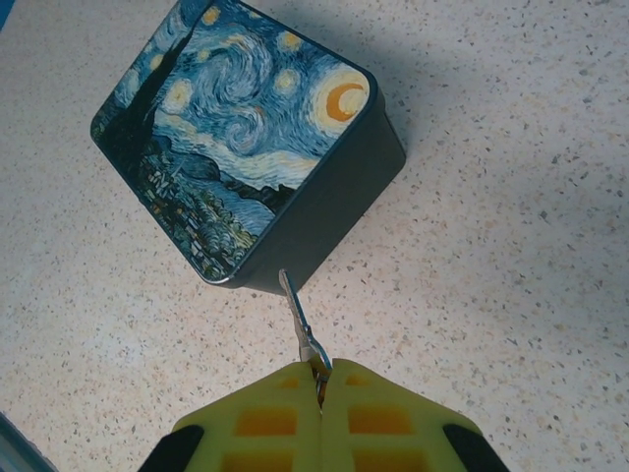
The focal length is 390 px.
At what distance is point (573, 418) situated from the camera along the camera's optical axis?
177 millimetres

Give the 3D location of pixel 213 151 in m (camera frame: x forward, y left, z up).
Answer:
(0.208, 0.055, 0.048)

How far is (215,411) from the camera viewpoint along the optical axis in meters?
0.069

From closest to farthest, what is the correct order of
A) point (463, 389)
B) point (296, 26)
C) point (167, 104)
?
point (463, 389)
point (167, 104)
point (296, 26)

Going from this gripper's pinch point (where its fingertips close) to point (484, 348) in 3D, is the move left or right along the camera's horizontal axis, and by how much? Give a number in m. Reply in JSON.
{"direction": "right", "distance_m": 0.086}

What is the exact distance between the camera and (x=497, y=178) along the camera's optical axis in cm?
21.6

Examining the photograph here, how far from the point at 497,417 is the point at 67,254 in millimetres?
376

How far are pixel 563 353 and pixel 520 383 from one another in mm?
25

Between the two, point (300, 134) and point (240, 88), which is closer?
point (300, 134)

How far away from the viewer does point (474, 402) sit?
0.195m

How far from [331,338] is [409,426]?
172 millimetres

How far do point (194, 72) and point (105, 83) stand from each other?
9.28 inches

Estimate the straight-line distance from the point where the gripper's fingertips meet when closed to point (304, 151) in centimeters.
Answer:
11.9

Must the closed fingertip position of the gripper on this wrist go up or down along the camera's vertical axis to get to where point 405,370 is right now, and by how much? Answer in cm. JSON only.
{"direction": "down", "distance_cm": 3.7}

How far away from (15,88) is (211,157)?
0.450m

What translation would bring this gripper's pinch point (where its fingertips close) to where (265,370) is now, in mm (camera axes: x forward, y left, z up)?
(155, 34, -49)

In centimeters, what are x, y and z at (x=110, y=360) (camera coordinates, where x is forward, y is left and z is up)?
(30.6, 16.5, -9.6)

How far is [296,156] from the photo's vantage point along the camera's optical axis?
185 millimetres

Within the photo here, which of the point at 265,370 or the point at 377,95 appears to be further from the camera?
the point at 265,370

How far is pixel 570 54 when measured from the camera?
21.5 cm

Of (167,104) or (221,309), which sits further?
(221,309)

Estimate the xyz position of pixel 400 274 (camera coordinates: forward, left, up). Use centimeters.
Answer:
(22.6, -5.0, -2.0)

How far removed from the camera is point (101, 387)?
0.302 m

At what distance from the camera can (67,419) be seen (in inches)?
12.21

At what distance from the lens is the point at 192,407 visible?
0.865ft

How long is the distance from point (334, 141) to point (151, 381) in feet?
0.740

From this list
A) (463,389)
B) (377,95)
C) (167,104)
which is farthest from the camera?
(167,104)
